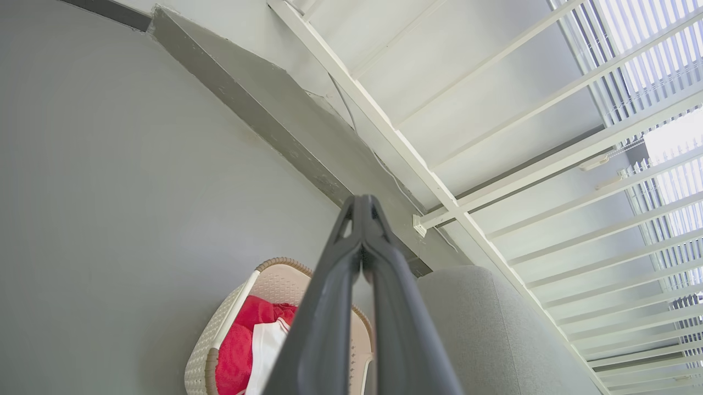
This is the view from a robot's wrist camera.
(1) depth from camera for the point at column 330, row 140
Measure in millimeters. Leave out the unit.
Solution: 867
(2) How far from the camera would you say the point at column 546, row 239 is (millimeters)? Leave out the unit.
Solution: 1023
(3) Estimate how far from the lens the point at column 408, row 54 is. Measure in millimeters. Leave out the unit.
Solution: 852
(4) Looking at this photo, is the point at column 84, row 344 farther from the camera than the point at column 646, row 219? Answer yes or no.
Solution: No.
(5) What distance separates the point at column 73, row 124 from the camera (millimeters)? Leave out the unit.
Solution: 422
